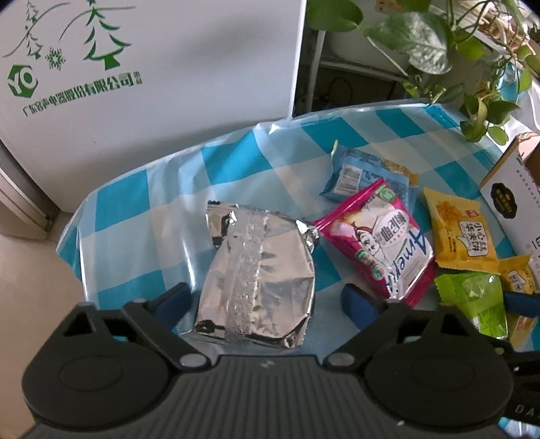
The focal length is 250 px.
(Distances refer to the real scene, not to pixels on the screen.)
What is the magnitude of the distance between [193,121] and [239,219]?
0.554 feet

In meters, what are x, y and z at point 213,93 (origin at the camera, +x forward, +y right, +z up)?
(0.220, -0.053, 0.132)

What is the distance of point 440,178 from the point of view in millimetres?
218

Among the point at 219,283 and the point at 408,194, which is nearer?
the point at 219,283

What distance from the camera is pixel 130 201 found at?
0.637 ft

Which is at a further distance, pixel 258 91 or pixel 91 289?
pixel 258 91

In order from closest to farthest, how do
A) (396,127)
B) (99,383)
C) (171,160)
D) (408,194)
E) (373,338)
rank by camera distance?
(99,383)
(373,338)
(408,194)
(171,160)
(396,127)

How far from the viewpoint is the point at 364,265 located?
142 mm

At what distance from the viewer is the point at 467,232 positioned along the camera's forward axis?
158 mm

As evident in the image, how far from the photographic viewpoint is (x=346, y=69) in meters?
0.434

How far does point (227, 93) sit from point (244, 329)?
0.212 m

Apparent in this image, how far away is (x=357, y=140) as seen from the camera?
241 mm

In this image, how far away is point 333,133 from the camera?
0.800 feet

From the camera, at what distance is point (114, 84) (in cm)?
19.7

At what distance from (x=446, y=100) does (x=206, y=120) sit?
0.394 meters

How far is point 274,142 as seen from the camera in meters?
0.231

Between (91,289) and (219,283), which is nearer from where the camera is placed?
(219,283)

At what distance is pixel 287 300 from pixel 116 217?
157mm

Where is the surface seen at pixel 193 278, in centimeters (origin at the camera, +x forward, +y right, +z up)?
(15.8, -4.8, -3.4)

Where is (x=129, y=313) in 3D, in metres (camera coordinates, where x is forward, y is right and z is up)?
(0.079, -0.051, -0.032)

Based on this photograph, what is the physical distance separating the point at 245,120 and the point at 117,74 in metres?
0.149

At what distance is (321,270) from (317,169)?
0.095 metres

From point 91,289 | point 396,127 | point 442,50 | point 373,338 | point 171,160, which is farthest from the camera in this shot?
point 396,127
